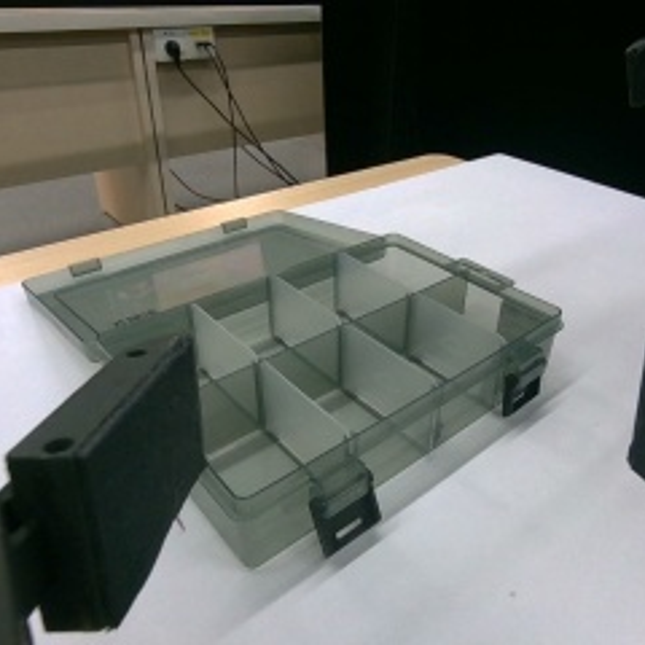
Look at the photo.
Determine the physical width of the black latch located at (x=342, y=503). 25 mm.
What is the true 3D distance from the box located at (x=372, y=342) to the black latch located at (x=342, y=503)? 85 mm.
